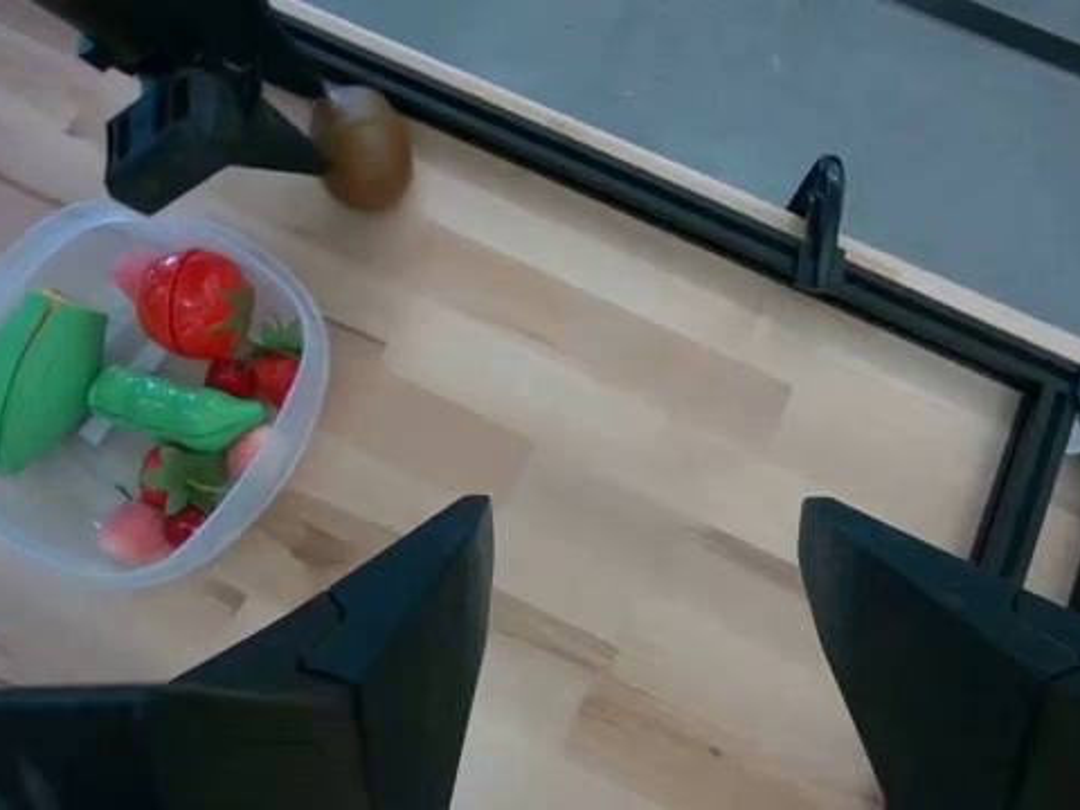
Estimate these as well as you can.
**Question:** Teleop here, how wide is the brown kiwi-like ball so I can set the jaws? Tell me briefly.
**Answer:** Edge to edge, the brown kiwi-like ball spans 4.3 cm.

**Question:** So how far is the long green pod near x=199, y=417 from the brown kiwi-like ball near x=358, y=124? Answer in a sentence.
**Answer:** Measured point to point, the long green pod near x=199, y=417 and the brown kiwi-like ball near x=358, y=124 are 16.3 cm apart.

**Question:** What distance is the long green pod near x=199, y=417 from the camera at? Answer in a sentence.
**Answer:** The camera sees the long green pod near x=199, y=417 at a depth of 33.8 cm.

